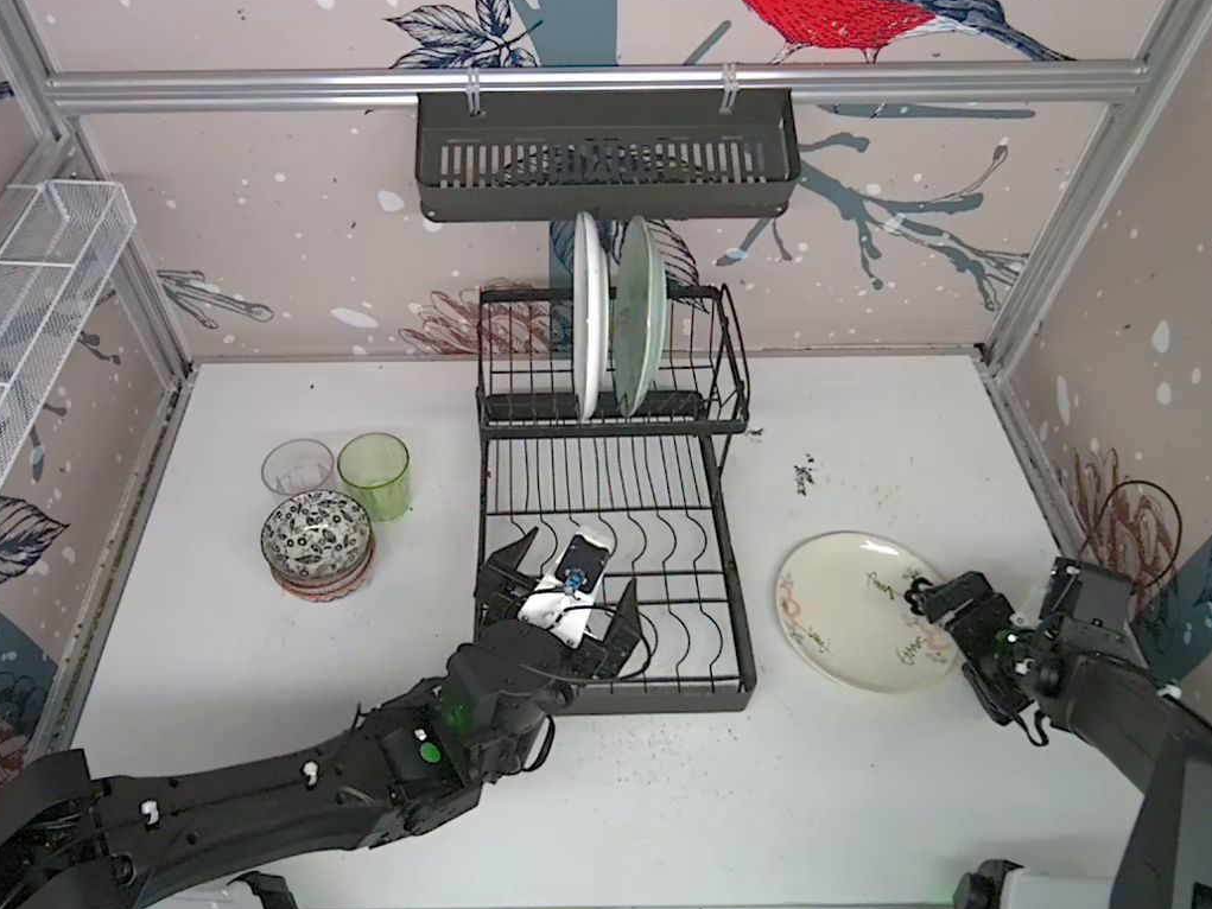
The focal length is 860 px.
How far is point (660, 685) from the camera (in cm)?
91.7
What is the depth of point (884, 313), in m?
1.226
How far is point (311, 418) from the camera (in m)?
1.197
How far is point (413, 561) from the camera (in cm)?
102.3
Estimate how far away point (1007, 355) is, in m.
1.241
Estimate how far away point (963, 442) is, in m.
1.136
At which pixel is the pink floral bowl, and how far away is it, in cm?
(306, 534), 98.7 cm
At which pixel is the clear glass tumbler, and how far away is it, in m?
(298, 465), 1.066 m
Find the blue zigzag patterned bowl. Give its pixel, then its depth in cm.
(346, 593), 94.5 cm
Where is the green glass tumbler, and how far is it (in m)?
(374, 464), 1.019 m
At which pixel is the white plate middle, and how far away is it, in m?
(590, 275), 0.757 m
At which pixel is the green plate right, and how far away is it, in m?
(640, 315), 0.774 m
